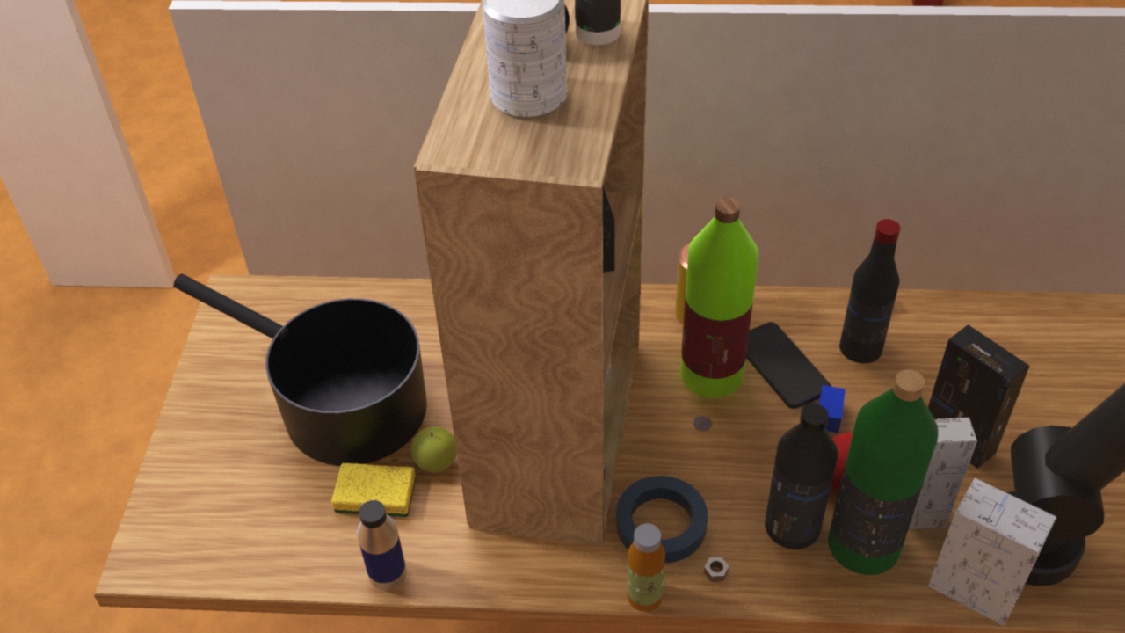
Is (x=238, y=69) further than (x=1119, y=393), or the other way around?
(x=238, y=69)

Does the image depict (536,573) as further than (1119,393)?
Yes

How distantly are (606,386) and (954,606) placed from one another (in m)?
0.526

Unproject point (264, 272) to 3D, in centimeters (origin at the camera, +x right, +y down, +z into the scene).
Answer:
(-50.9, -7.6, 206.2)

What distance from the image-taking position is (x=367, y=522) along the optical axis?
1.373 metres

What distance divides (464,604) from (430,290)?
0.535 m

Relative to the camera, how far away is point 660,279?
2020 mm

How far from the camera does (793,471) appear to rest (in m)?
1.379

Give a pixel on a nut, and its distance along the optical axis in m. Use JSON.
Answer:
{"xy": [715, 563], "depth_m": 1.467}

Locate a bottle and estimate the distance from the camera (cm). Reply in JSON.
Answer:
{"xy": [718, 303], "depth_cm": 152.0}

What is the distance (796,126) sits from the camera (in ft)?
5.822

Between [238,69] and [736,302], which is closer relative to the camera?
[736,302]

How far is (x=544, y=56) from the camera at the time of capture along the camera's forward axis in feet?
3.594

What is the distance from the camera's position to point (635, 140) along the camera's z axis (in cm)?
144.0

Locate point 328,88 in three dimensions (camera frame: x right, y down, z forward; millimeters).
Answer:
(-344, -335, 1773)

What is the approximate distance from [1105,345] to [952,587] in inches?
19.69

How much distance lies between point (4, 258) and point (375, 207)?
1.288 metres

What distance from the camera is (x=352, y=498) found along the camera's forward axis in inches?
60.08

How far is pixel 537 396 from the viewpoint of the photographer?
130.3cm
